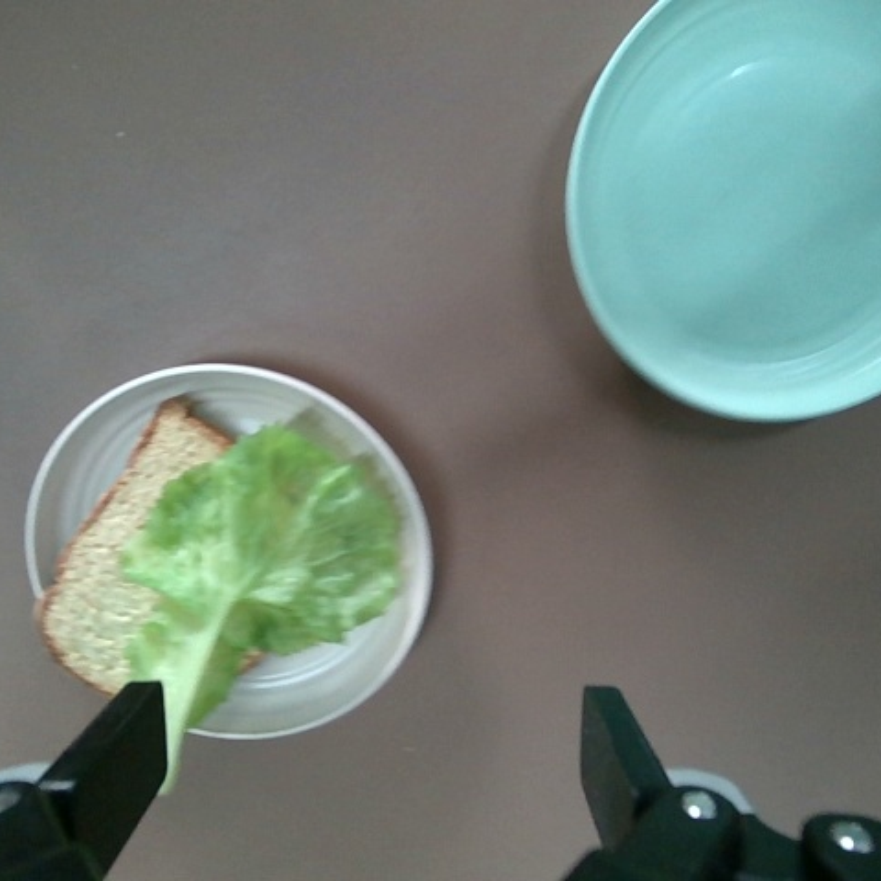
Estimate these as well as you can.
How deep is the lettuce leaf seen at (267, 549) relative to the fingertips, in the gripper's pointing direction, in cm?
around 17 centimetres
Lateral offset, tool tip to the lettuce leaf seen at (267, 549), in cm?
6 centimetres to the left
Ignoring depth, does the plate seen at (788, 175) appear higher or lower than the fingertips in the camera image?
higher
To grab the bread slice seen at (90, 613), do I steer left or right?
left
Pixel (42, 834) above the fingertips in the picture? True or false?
false
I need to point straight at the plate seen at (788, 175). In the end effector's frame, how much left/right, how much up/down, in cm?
18 centimetres to the right, then 16 centimetres up
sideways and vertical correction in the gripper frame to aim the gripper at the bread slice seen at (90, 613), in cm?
15 centimetres to the left, then 4 centimetres down
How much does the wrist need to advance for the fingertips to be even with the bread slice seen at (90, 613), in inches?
around 7 inches
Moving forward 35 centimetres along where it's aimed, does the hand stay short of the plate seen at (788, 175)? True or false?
false
